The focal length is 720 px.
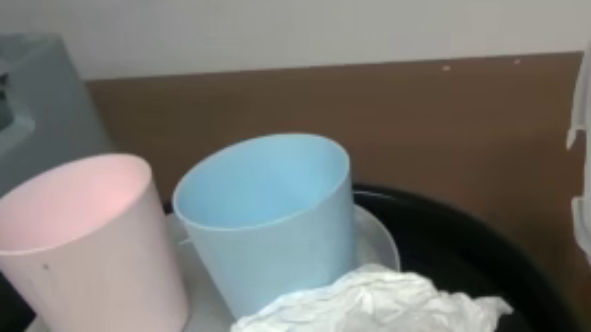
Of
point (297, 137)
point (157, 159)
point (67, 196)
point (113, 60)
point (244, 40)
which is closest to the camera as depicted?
point (297, 137)

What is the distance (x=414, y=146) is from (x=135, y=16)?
1.113 feet

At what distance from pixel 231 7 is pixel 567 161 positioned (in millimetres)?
359

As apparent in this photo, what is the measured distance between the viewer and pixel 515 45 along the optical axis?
59.4 cm

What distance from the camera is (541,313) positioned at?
31.6 cm

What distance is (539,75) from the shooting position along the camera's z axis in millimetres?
553

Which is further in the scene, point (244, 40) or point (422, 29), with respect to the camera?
point (244, 40)

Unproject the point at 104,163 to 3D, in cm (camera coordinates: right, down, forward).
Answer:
(-8.9, -0.1, 37.0)

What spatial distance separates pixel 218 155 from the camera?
34.7cm

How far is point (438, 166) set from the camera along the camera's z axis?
0.474 meters

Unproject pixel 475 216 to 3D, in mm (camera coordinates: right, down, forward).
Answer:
(97, 27, 376)

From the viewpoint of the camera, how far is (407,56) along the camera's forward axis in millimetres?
637

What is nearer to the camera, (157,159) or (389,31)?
(157,159)

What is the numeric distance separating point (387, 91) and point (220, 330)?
0.927 ft

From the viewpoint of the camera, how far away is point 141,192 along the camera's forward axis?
334 mm

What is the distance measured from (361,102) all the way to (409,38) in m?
0.086

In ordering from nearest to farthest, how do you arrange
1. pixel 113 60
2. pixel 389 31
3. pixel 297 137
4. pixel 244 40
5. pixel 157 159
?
pixel 297 137
pixel 157 159
pixel 389 31
pixel 244 40
pixel 113 60

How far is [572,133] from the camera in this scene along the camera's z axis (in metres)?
0.269

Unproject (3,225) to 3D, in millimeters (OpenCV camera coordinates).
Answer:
(-128, 26, 353)

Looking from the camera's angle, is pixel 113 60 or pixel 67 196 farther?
pixel 113 60

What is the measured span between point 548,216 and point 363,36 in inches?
11.72

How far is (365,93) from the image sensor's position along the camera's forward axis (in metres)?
0.603

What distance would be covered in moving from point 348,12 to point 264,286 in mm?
377
